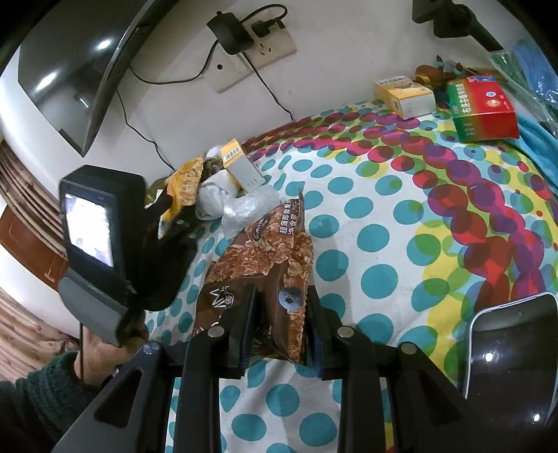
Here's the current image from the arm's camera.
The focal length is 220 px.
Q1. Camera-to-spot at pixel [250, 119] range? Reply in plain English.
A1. The spot at pixel [250, 119] sits about 37.1 cm away.

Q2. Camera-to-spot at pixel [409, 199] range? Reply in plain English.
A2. The spot at pixel [409, 199] sits about 14.3 cm away.

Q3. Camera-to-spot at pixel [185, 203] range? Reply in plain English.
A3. The spot at pixel [185, 203] sits about 22.5 cm away.

